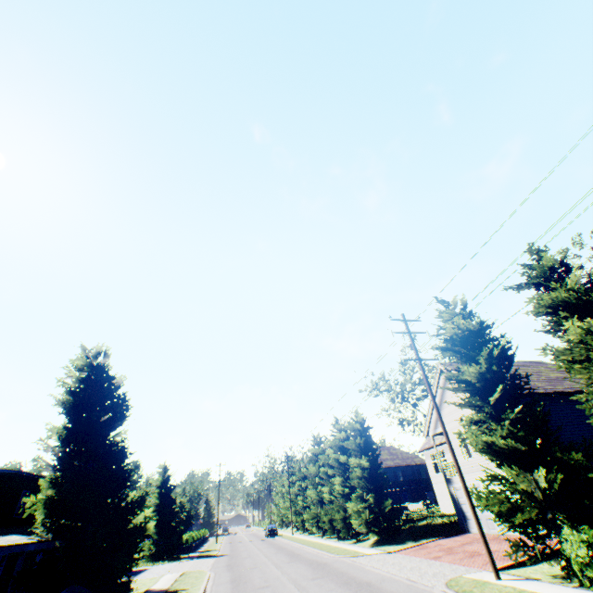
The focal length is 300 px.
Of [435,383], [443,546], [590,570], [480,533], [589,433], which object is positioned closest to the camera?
[590,570]

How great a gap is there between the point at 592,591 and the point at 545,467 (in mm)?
3899

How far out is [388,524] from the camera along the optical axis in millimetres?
24438

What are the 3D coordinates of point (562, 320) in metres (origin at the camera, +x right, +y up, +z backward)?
(9.67, -0.86, -10.77)

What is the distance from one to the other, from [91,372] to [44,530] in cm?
910

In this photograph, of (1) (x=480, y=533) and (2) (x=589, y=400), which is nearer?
(2) (x=589, y=400)

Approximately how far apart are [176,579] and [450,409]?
897 inches

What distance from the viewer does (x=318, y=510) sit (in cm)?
3734

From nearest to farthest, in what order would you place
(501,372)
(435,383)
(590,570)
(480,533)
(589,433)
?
(590,570)
(480,533)
(501,372)
(589,433)
(435,383)

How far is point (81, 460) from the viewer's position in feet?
62.2

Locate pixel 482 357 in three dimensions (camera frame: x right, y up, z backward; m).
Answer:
(9.71, -3.17, -15.50)

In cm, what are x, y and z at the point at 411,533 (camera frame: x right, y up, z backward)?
(925, -1899, -2378)

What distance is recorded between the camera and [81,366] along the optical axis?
21.3m

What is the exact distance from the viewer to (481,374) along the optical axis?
13984 mm

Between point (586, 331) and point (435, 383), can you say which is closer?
point (586, 331)

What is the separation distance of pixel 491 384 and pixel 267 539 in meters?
48.0

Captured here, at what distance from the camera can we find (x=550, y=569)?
12156 millimetres

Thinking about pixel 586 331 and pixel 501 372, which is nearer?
pixel 586 331

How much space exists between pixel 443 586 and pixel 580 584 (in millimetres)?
4380

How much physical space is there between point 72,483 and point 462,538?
24.9 meters

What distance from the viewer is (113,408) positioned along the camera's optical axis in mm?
20500

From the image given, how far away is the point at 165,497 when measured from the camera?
37250 millimetres

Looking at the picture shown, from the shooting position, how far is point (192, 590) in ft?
50.9
